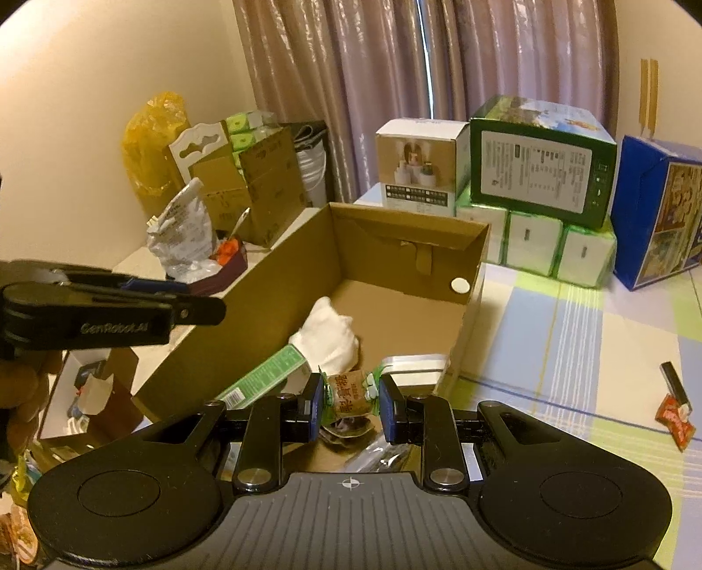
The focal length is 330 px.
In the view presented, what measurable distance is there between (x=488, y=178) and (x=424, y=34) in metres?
1.127

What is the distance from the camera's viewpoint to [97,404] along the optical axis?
533mm

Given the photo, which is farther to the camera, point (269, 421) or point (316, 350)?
point (316, 350)

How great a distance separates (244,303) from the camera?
0.327 meters

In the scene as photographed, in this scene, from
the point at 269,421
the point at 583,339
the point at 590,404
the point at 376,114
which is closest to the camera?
the point at 269,421

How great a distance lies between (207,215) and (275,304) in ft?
2.898

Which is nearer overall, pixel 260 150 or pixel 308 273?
pixel 308 273

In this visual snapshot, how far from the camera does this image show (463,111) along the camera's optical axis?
1.184m

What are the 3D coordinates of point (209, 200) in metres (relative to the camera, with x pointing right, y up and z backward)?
(-0.543, 0.392, -1.132)

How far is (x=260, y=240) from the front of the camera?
1.209 metres

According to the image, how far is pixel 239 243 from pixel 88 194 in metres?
0.845

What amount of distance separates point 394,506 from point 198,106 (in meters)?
1.943

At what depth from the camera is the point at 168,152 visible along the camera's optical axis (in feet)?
3.682

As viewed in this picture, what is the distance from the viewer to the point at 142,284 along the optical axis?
187mm

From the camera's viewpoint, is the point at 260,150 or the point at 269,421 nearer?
the point at 269,421

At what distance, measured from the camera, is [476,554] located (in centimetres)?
3.6

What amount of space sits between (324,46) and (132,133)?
0.963m

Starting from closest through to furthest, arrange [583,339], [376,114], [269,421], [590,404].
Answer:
[269,421] < [590,404] < [583,339] < [376,114]

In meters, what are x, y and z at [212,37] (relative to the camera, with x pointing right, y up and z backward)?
(-0.778, 1.490, -1.259)

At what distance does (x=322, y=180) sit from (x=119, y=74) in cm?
121.8

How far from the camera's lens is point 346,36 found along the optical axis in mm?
1136

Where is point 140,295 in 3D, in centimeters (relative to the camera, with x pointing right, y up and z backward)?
(-10.9, 0.4, -14.5)

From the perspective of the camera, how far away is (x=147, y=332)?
13.3 cm
